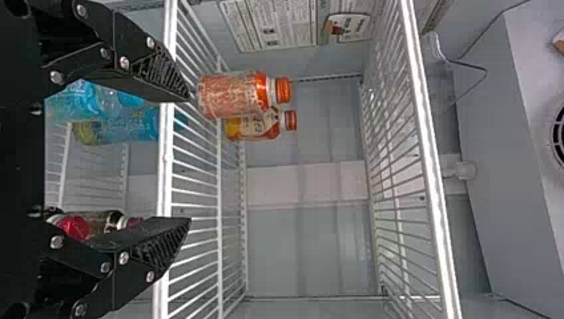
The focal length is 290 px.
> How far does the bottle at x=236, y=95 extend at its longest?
5.1 in.
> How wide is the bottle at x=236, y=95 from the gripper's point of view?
2.3 in.
